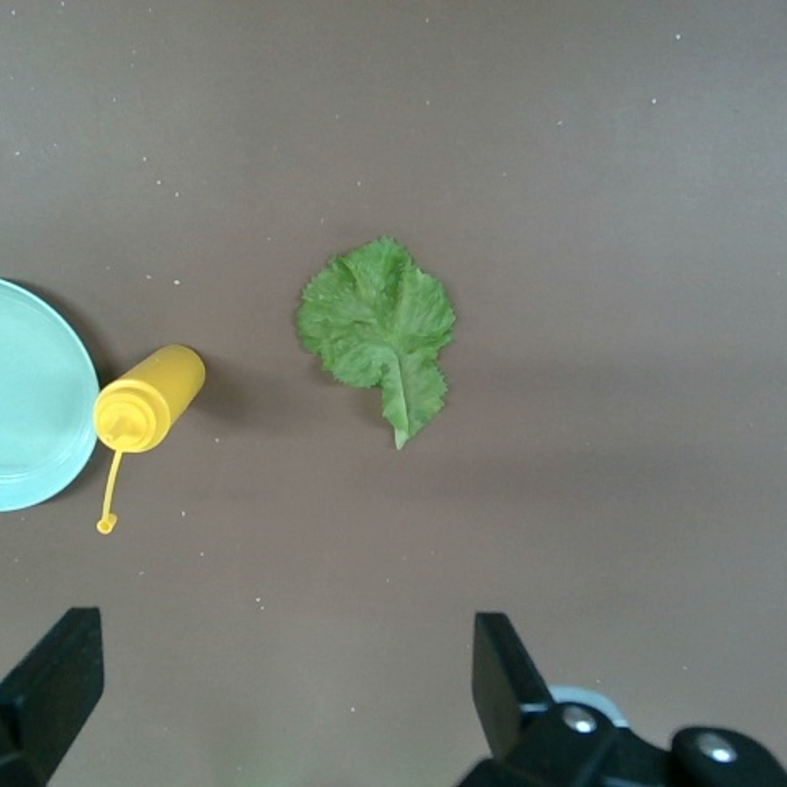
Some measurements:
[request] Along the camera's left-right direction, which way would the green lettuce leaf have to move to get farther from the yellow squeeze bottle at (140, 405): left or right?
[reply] Right.
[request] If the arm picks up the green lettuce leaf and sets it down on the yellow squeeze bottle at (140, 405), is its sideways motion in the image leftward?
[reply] Yes.
